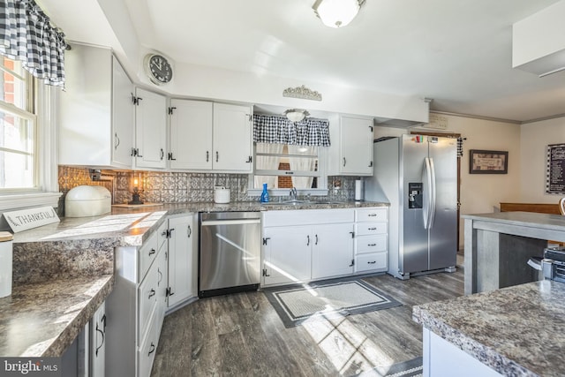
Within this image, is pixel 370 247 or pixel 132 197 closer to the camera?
pixel 132 197

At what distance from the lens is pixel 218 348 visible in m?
1.83

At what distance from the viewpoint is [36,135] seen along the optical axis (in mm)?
1649

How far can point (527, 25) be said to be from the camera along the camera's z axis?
75.6 inches

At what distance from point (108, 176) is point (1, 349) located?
7.86 ft

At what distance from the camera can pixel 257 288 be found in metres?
2.78

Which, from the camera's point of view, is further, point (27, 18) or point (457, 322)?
point (27, 18)

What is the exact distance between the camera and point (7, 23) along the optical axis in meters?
1.18

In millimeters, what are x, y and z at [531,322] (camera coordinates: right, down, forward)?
(570, 307, 578)

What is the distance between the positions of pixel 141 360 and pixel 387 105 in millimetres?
3733

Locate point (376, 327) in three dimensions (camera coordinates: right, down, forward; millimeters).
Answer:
(775, 1149, 2082)

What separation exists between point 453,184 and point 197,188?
3357 mm

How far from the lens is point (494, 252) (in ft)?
5.99

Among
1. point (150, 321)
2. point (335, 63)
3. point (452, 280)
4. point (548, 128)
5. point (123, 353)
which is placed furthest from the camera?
point (548, 128)

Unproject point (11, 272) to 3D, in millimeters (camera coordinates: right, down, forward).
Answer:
(-973, 302, 909)

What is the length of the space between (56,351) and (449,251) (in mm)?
3993

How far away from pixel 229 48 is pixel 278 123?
122cm

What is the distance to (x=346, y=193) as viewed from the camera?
390cm

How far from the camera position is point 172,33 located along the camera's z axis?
218 cm

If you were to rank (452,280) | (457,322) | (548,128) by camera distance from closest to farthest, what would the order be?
(457,322)
(452,280)
(548,128)

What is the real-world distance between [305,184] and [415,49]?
2.03 meters

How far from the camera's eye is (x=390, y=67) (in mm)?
2752
